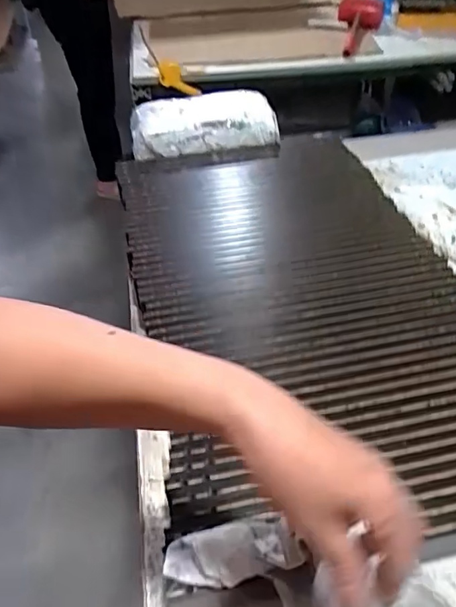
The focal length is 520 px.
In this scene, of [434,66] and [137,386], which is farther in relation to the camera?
[434,66]

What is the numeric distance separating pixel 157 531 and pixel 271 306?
11.71 inches

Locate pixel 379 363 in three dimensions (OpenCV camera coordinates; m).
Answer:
(0.165, 0.068, 0.552)

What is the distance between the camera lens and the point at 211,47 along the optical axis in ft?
5.52

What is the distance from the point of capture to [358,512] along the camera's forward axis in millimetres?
259

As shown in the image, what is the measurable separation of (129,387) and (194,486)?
0.21 meters

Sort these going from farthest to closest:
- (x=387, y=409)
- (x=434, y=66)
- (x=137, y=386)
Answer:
(x=434, y=66) → (x=387, y=409) → (x=137, y=386)

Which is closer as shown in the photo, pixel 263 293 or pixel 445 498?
pixel 445 498

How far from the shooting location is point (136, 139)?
3.264 feet

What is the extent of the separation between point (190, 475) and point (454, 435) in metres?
0.26

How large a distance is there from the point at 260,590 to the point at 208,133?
30.14 inches

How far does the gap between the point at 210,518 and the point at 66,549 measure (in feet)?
4.40

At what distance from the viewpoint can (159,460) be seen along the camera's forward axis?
52.7cm

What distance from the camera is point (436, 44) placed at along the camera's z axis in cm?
175.3

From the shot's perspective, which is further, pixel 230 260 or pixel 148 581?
pixel 230 260

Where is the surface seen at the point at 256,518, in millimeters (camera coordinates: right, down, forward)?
(24, 182, 413)

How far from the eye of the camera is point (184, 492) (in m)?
0.45

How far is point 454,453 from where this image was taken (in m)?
0.47

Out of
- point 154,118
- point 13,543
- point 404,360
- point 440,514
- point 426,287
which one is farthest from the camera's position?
point 13,543

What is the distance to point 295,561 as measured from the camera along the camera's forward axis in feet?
1.21

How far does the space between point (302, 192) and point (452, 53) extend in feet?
4.21

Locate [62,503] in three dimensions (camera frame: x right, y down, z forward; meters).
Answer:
(-0.531, 0.649, 1.604)

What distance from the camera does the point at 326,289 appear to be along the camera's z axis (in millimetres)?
651
